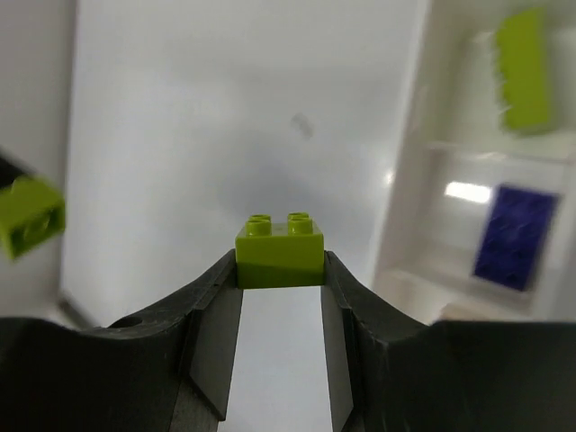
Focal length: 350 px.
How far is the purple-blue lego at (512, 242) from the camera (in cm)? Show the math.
True size ≈ 6.1 cm
Opposite edges: (499, 283), (529, 190)
Size in the image = √((529 − 499)² + (283 − 190)²) = 98 px
Distance = focal length × true size / size in the image = 350 × 6.1 / 98 = 21.8 cm
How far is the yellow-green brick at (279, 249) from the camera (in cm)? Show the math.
True size ≈ 3.1 cm
Opposite edges: (235, 252), (323, 248)
Size in the image = √((323 − 235)² + (252 − 248)²) = 88 px
Distance = focal length × true size / size in the image = 350 × 3.1 / 88 = 12.3 cm
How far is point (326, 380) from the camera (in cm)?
32.3
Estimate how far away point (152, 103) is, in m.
0.486
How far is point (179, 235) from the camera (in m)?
0.457
